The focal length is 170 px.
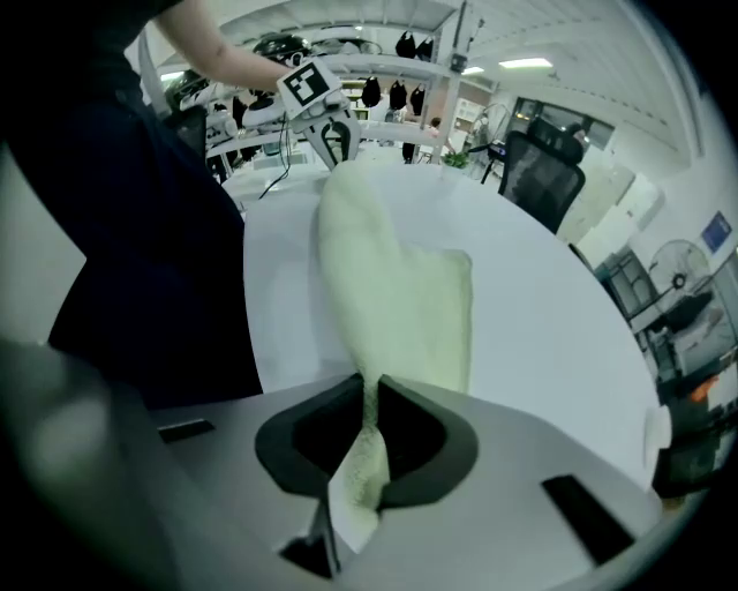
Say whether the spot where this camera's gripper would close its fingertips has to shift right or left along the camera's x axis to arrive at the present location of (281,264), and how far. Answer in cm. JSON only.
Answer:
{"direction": "left", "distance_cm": 11.3}

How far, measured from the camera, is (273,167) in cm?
142.4

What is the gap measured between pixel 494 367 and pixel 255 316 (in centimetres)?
26.8

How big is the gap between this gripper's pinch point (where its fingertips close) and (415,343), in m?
0.063

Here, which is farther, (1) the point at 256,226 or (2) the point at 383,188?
(2) the point at 383,188

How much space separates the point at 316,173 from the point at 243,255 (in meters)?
1.413

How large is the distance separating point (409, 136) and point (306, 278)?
1.113 meters

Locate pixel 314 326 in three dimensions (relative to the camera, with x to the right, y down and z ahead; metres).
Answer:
(-0.059, 0.035, 0.173)

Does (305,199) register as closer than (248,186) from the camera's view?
Yes

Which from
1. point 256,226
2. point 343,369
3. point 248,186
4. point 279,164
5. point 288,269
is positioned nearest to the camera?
point 343,369

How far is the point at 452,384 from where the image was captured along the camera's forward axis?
0.144m

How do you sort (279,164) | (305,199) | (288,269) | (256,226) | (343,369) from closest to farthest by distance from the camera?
(343,369)
(288,269)
(256,226)
(305,199)
(279,164)

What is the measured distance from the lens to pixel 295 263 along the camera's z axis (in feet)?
0.716

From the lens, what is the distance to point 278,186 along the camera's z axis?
1.146m

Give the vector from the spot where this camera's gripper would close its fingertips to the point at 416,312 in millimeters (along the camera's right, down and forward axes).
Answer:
(51, -34, 57)

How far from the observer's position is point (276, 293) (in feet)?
0.629

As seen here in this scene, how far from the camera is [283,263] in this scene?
21.7 centimetres

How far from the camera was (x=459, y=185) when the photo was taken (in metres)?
0.412

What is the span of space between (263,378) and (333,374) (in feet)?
0.226

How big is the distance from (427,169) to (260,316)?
0.581 meters

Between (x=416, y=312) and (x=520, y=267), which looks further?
(x=520, y=267)

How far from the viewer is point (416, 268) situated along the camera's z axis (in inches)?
7.74

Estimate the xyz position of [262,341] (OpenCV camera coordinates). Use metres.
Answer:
(-0.113, 0.050, 0.159)

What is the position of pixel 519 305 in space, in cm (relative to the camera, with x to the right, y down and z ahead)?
(20.8, 1.8, 20.1)

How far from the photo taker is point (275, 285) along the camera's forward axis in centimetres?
19.8

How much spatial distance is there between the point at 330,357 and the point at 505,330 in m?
0.205
